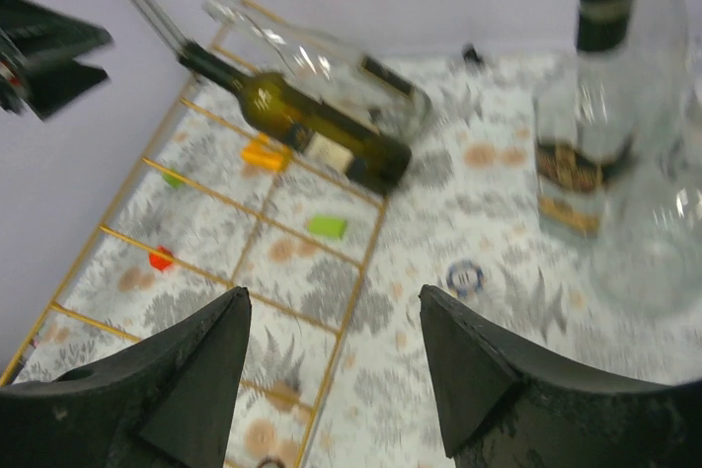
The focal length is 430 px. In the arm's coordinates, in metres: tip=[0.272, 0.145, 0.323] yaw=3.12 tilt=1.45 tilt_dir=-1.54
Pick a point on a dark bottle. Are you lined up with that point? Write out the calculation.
Dark bottle: pixel (314, 127)
Where the gripper would land if lowered straight down: (471, 427)
Offset right in the picture ≈ -0.106 m
Offset up in the picture ≈ 0.305 m
Picture right, in the arm's axes = (cos(yaw), sin(yaw)) = (cos(3.12), sin(3.12)) = (-1.000, 0.022)
Picture up, in the arm's axes = (-sin(yaw), cos(yaw)) = (-0.022, -1.000)
Move = offset right × picture right + offset up × picture up = -0.106 × (-1.000, 0.022) + 0.305 × (-0.022, -1.000) = (0.099, -0.307) m
Goal = tip + move = (0.272, 0.145) + (0.099, -0.307) = (0.371, -0.162) m
Length of the move = √(0.099² + (-0.307)²) = 0.323 m
Lined up (within 0.02 m)? 0.323 ≥ 0.02, so no
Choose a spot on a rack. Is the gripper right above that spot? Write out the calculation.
Rack: pixel (309, 242)
Where the gripper would land if lowered straight down: (471, 427)
Offset right in the picture ≈ -0.175 m
Offset up in the picture ≈ 0.243 m
Picture right, in the arm's axes = (cos(yaw), sin(yaw)) = (cos(3.12), sin(3.12)) = (-1.000, 0.022)
Picture up, in the arm's axes = (-sin(yaw), cos(yaw)) = (-0.022, -1.000)
Move = offset right × picture right + offset up × picture up = -0.175 × (-1.000, 0.022) + 0.243 × (-0.022, -1.000) = (0.170, -0.247) m
Goal = tip + move = (0.272, 0.145) + (0.170, -0.247) = (0.442, -0.102) m
Length of the move = √(0.170² + (-0.247)²) = 0.300 m
Lined up (within 0.02 m)? 0.300 ≥ 0.02, so no
